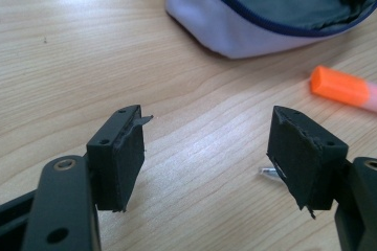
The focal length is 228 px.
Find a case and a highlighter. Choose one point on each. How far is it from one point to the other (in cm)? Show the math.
Case: at (263, 31), depth ≈ 15.8 cm
Highlighter: at (358, 93), depth ≈ 17.5 cm
Offset across the image ≈ 8.9 cm
Depth offset = 17.5 − 15.8 = 1.7 cm
Straight-line distance = √(offset across the image² + depth offset²) = √(8.9² + 1.7²) = 9.1 cm
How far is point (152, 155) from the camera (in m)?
0.133
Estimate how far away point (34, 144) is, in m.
0.124
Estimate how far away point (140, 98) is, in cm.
15.3
